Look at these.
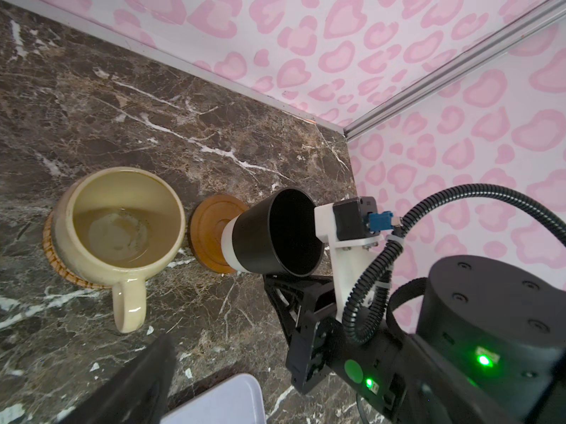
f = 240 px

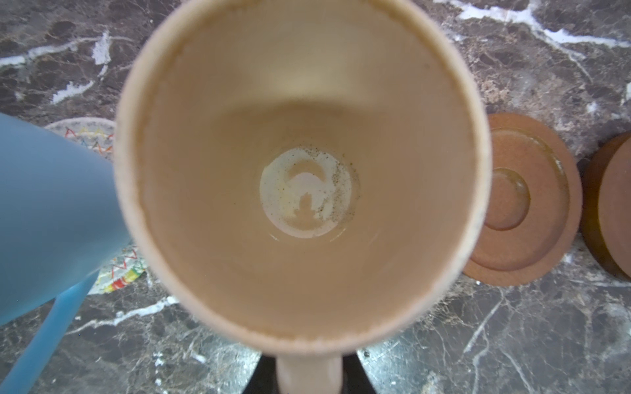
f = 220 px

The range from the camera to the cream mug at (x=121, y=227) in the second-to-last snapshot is 10.6 inches.
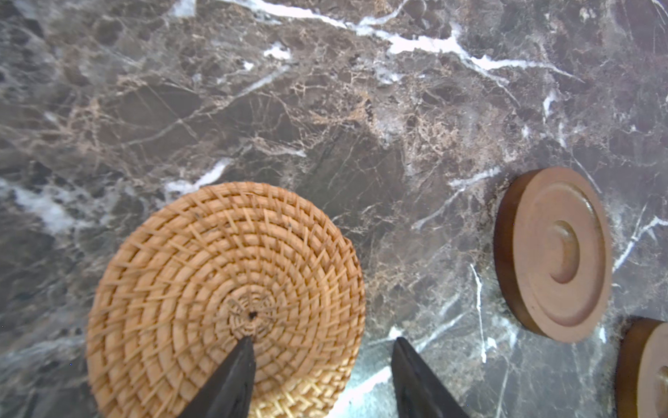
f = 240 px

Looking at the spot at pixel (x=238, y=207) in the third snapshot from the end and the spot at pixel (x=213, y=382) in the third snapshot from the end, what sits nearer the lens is the spot at pixel (x=213, y=382) in the third snapshot from the end.
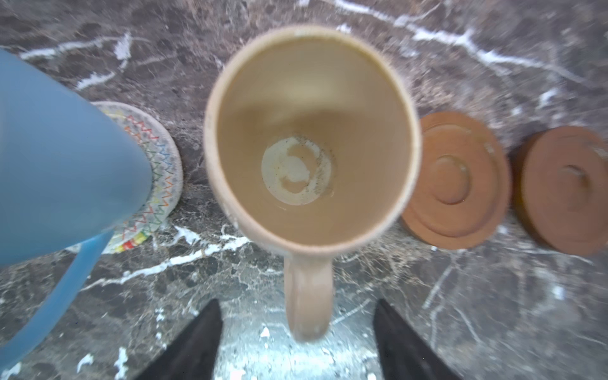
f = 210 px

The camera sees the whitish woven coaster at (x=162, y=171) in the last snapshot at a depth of 6.3 inches.
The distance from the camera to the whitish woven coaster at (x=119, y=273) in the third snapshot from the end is 5.5 inches.
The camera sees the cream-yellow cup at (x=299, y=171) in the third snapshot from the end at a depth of 5.3 inches.
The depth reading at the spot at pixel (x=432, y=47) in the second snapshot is 2.1 inches.
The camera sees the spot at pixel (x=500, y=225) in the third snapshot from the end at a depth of 6.0 inches.
